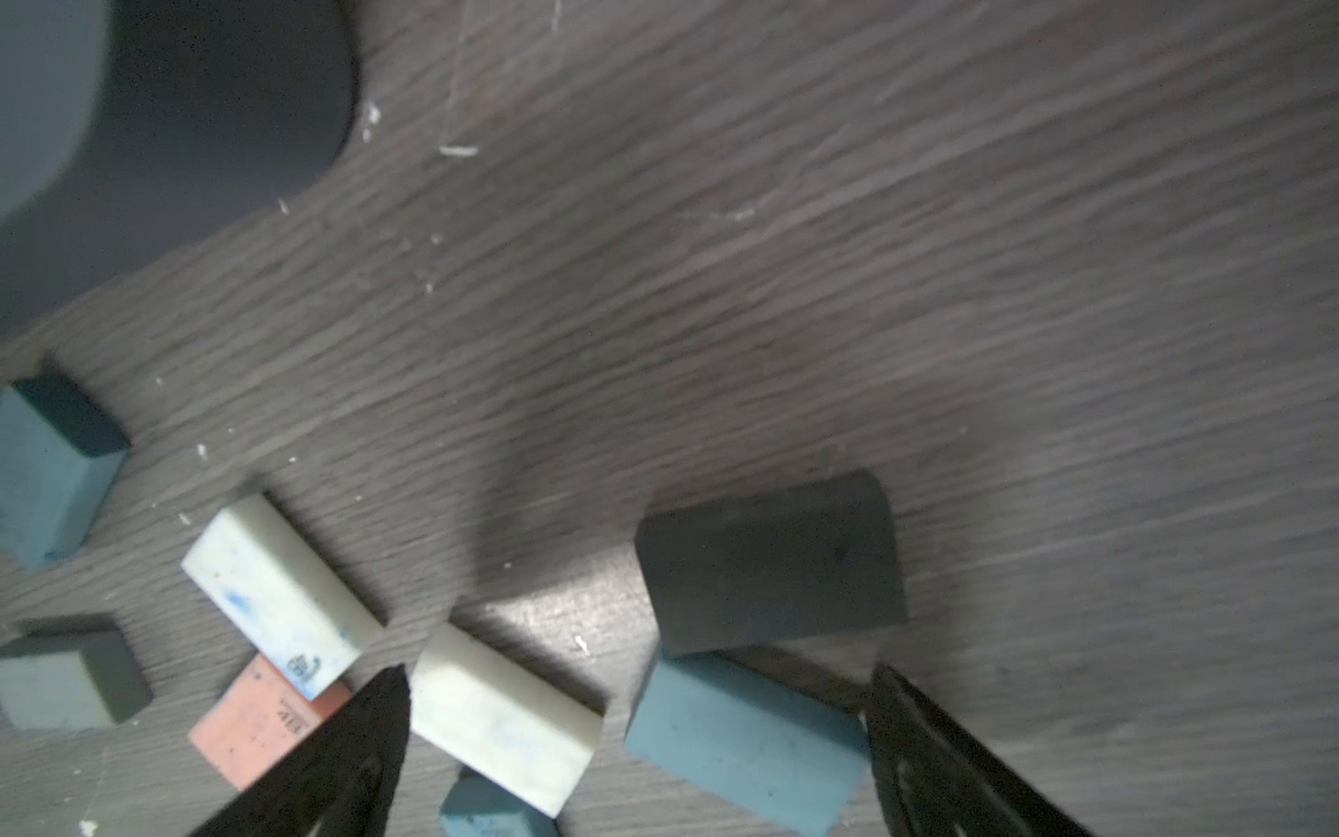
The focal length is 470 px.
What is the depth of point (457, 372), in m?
0.096
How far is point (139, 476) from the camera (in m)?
0.122
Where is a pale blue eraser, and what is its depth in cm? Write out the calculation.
Pixel: (740, 740)
Edges: (642, 688), (856, 788)
Span in pixels = sqrt((856 - 642)^2 + (788 - 688)^2) = 236 px
Actual span: about 4.5 cm
Depth = focal length * actual span / span in pixels = 470 * 4.5 / 236 = 9.0 cm
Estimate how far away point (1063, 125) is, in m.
0.067
